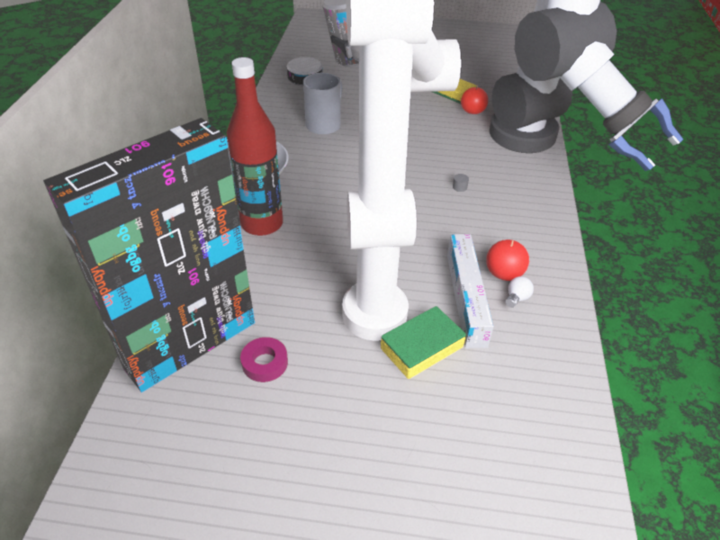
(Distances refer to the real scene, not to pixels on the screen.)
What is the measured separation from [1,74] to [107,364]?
1945 millimetres

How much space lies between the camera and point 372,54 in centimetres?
64.8

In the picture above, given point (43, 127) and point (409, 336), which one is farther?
point (43, 127)

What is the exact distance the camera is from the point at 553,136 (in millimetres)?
1258

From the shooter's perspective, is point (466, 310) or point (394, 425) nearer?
point (394, 425)

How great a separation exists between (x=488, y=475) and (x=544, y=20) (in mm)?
681

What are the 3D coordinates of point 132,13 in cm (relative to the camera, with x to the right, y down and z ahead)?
(-55.9, -62.9, 150.6)

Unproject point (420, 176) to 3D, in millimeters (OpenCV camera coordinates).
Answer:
(119, -183, 1202)

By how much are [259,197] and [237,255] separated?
218 millimetres

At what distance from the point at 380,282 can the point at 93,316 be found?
0.92 meters

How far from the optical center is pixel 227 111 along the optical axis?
8.573 ft

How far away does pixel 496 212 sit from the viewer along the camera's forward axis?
1.13 metres

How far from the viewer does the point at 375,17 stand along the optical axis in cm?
61.1

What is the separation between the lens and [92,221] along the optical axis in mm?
638

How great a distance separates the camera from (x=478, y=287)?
36.34 inches

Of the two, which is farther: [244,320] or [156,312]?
[244,320]

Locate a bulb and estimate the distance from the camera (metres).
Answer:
(518, 291), 0.947 metres

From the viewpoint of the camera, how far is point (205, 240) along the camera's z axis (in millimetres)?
764
